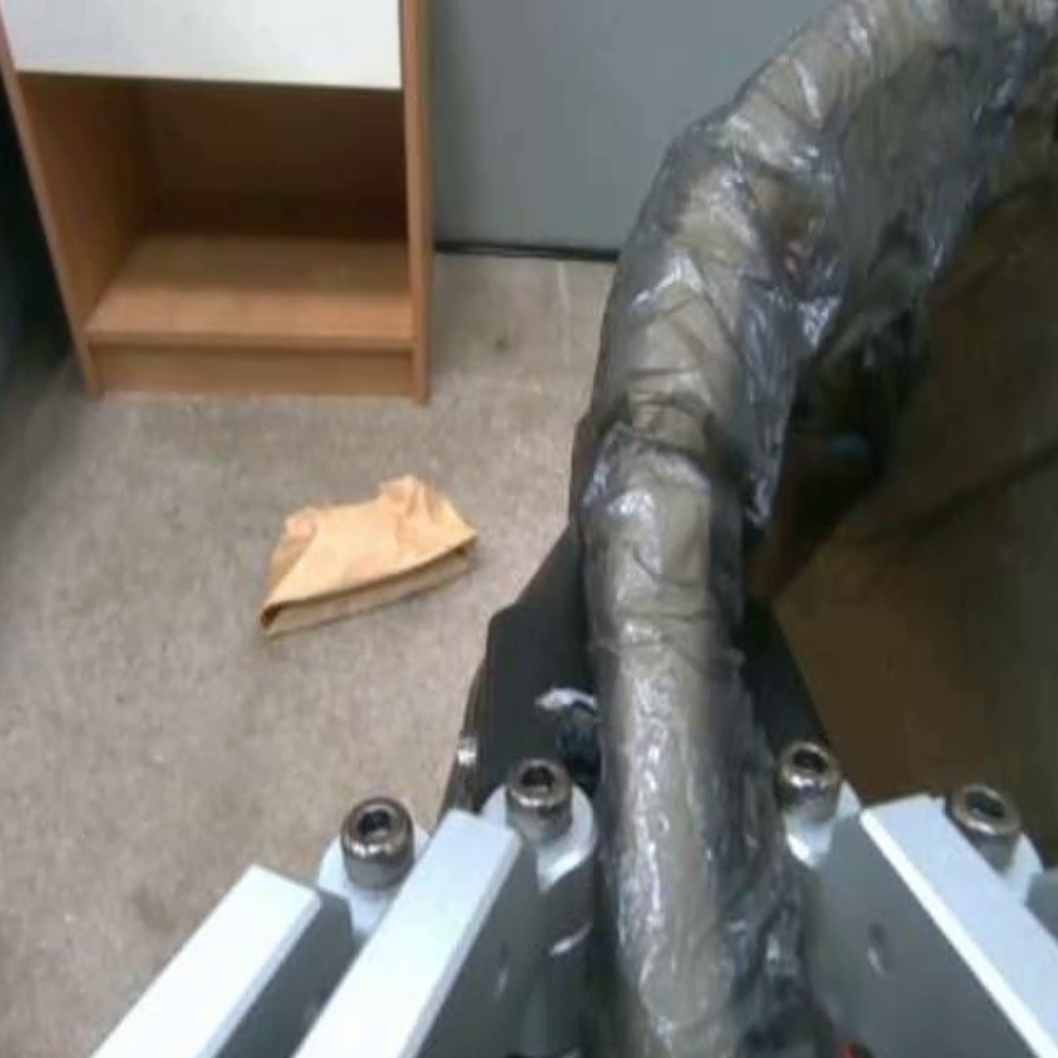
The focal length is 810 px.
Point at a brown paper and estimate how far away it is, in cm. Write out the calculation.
Position in the image: (344, 559)
Edges: (269, 581), (462, 518)
Apparent span = √((462 - 269)² + (581 - 518)²) = 203 px
Real span ≈ 17.8 cm
Distance from the camera = focal length · real span / apparent span = 810 · 17.8 / 203 = 71.0 cm
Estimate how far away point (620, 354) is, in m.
0.126
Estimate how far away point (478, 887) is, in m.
0.087
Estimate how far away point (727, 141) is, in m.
0.132
